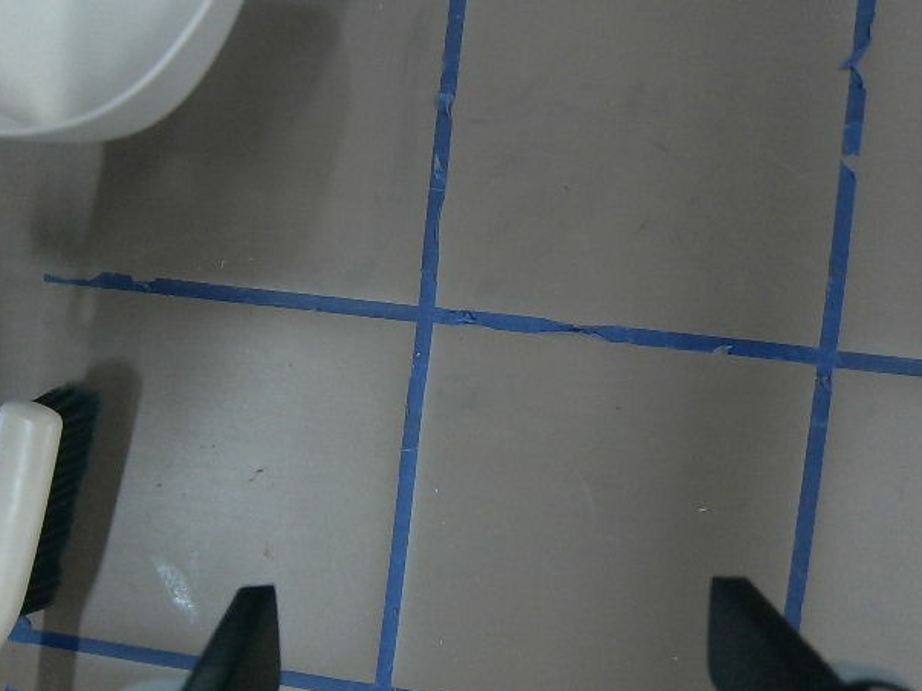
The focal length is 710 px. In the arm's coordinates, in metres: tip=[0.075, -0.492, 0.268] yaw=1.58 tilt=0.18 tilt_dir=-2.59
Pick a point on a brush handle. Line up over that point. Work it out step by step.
Brush handle: at (29, 427)
Spot straight below the gripper: (500, 455)
Gap right in the image ≈ -0.267 m
Gap up in the image ≈ 0.023 m
Image right, in the arm's axes = (cos(yaw), sin(yaw)) = (cos(1.58), sin(1.58)) = (-0.009, 1.000)
Image up, in the arm's axes = (-sin(yaw), cos(yaw)) = (-1.000, -0.009)
Move = gap right × image right + gap up × image up = -0.267 × (-0.009, 1.000) + 0.023 × (-1.000, -0.009) = (-0.021, -0.267) m
New position = tip + move = (0.075, -0.492) + (-0.021, -0.267) = (0.054, -0.759) m
Length of the move = √((-0.021)² + (-0.267)²) = 0.268 m
Lined up before the move (within 0.02 m)? 0.268 ≥ 0.02, so no
